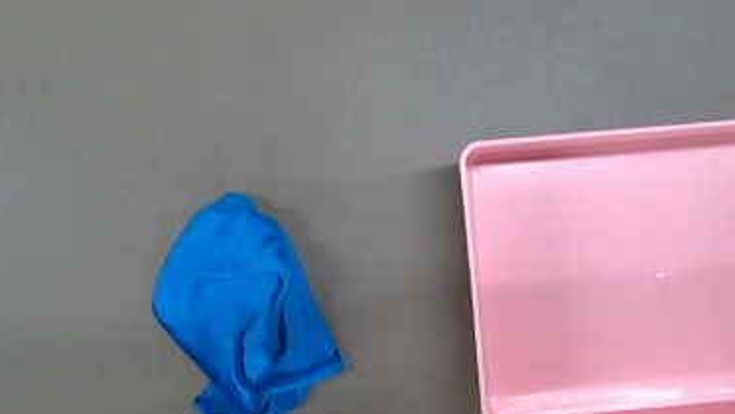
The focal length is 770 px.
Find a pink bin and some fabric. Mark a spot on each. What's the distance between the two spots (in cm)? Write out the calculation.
Pink bin: pixel (700, 292), depth ≈ 63.0 cm
Fabric: pixel (231, 302), depth ≈ 61.0 cm
Offset across the image ≈ 38.2 cm
Depth offset = 63.0 - 61.0 = 2.0 cm
Straight-line distance = sqrt(offset across the image^2 + depth offset^2) = sqrt(38.2^2 + 2.0^2) = 38.3 cm
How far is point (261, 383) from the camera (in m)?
0.614
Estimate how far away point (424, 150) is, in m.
0.616
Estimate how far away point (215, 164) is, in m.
0.619
